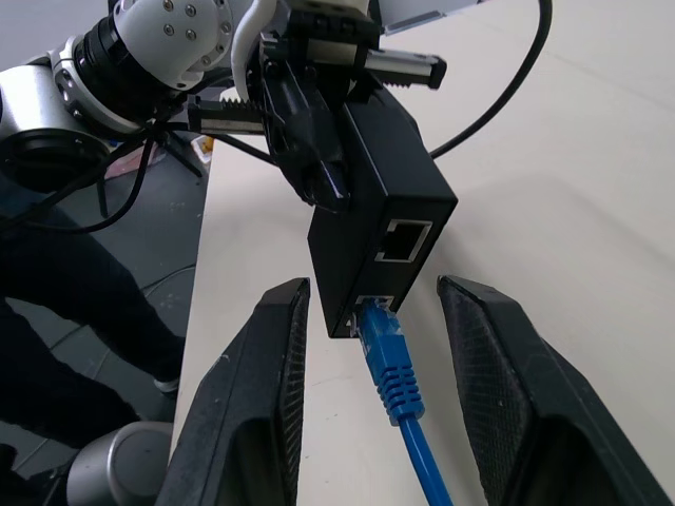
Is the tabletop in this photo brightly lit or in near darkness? The tabletop is brightly lit.
Camera-to-box near (382, 216) range, in centimeters? Roughly is fine. Reply in plain English. The camera depth at the box near (382, 216) is 10 centimeters.
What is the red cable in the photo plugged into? The cable is blue rather than red, and it is plugged into a port on a black box.
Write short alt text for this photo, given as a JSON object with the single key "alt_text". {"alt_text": "A robot gripper's dark fingers near a cable plugged into a black box, which another robot arm holds over a pale table."}
